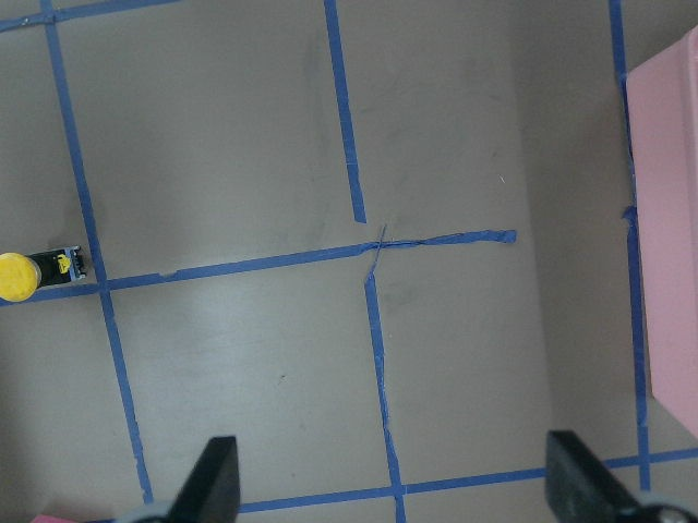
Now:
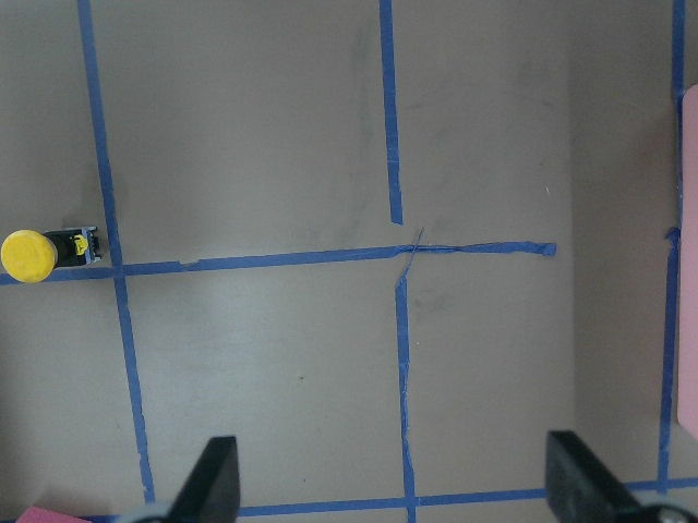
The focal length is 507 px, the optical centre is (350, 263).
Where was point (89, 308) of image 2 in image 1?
[79, 323]
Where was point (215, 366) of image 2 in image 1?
[200, 370]
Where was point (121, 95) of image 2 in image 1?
[93, 121]
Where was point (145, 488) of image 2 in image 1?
[144, 491]
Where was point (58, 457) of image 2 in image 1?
[60, 466]
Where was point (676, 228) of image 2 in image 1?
[632, 206]
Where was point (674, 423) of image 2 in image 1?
[650, 398]
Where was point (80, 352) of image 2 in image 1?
[73, 365]
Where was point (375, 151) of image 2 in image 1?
[334, 156]
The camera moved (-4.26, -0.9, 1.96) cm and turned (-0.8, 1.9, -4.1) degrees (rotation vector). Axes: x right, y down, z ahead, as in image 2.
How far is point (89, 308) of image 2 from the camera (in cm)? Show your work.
Same point in image 1: (79, 323)
Lens distortion: small
Corrected for the turn = (79, 323) rotated by (0.8, -1.9, 4.1) degrees = (54, 296)
Disparity in x = 54 − 89 = -35 px
Pixels from centre = 54 − 350 = -296 px
Depth = (focal length × move right − pixels from centre × move ahead) / disparity = (507 × (-4.26) − (-296) × 1.96) / (-35) = (-2159.82 − (-580.16)) / (-35) = -1579.66 / (-35) = 45.1 cm
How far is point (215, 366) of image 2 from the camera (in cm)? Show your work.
Same point in image 1: (200, 370)
Lens distortion: small
Corrected for the turn = (200, 370) rotated by (0.8, -1.9, 4.1) degrees = (175, 352)
Disparity in x = 175 − 215 = -40 px
Pixels from centre = 175 − 350 = -175 px
Depth = (focal length × move right − pixels from centre × move ahead) / disparity = (507 × (-4.26) − (-175) × 1.96) / (-40) = (-2159.82 − (-343)) / (-40) = -1816.82 / (-40) = 45.4 cm
